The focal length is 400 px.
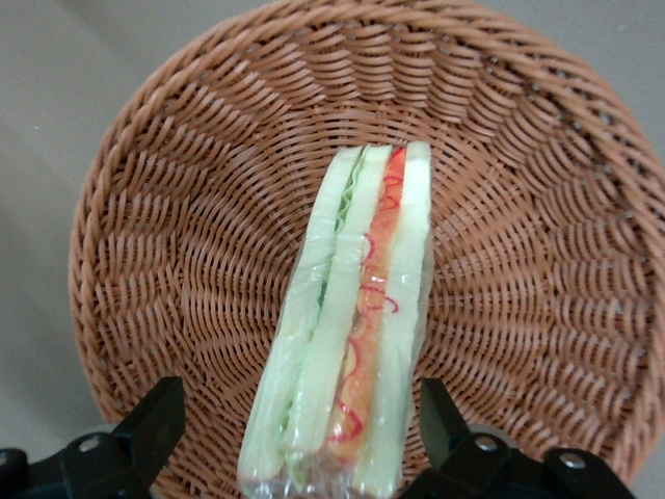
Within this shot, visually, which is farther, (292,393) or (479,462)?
(292,393)

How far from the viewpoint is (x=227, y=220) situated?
237mm

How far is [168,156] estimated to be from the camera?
212mm

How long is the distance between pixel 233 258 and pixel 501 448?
7.00 inches

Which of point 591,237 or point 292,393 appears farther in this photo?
point 591,237

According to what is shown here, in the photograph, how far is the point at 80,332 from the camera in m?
0.215

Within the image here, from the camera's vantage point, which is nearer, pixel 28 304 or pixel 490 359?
pixel 490 359

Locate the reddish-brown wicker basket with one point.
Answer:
(187, 261)

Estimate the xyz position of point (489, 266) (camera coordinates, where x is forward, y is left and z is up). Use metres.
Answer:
(0.214, -0.082, -0.006)

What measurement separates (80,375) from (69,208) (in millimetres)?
119

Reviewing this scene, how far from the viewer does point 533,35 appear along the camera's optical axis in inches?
6.17

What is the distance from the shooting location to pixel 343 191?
0.181m

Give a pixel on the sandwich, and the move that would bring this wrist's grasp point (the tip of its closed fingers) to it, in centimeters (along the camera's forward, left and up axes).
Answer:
[353, 333], offset (-2.4, -1.9, 2.5)

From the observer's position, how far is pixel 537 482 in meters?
0.098

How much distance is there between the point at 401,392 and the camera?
0.133m

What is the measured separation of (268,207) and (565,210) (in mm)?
153

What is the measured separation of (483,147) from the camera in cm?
20.5

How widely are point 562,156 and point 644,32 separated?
0.087 metres

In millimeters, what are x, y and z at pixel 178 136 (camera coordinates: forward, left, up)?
(205, 80, 60)
